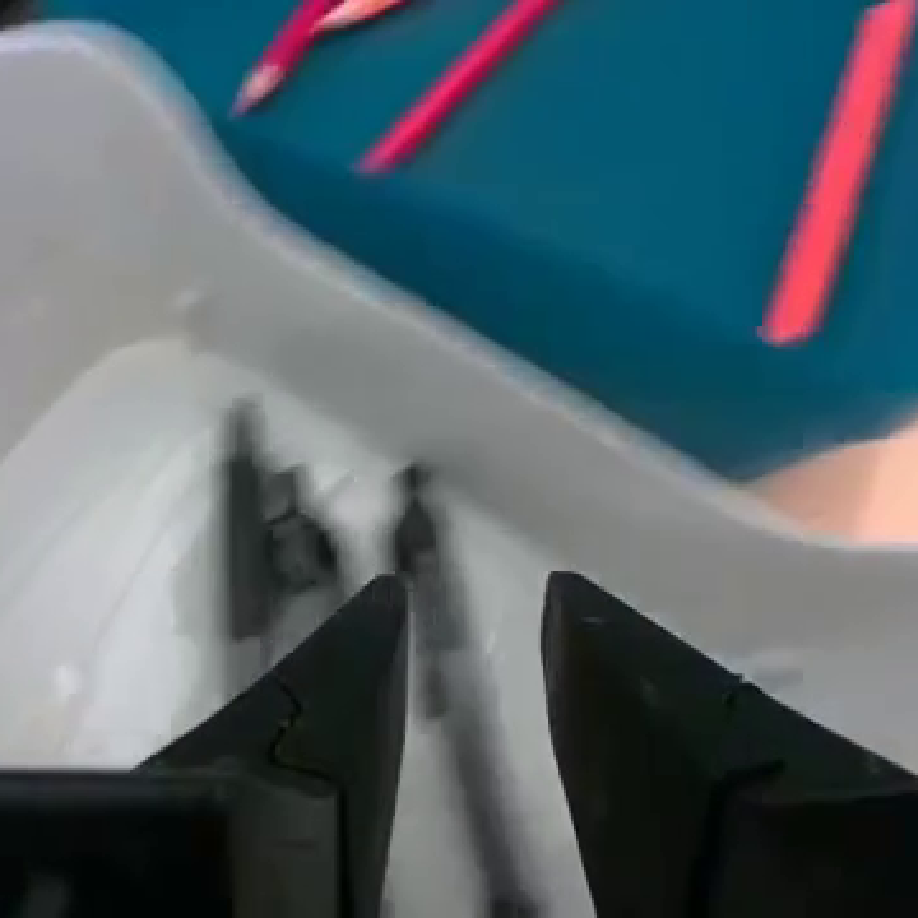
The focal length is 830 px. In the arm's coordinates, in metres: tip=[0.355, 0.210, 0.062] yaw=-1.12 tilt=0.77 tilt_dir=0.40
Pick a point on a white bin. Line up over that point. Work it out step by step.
White bin: at (65, 409)
Spot straight below the gripper: (436, 693)
Gap right in the image: about -0.085 m
Gap up in the image: about 0.061 m
Image right, in the arm's axes = (cos(yaw), sin(yaw)) = (cos(-1.12), sin(-1.12)) = (0.436, -0.900)
Image up, in the arm's axes = (-sin(yaw), cos(yaw)) = (0.900, 0.436)
Move = gap right * image right + gap up * image up = -0.085 * (0.436, -0.900) + 0.061 * (0.900, 0.436) = (0.018, 0.103) m
Goal = tip + move = (0.355, 0.210) + (0.018, 0.103) = (0.373, 0.313) m
Length of the move = sqrt(0.018^2 + 0.103^2) = 0.105 m
Already lined up (within 0.02 m)? 0.105 >= 0.02, so no
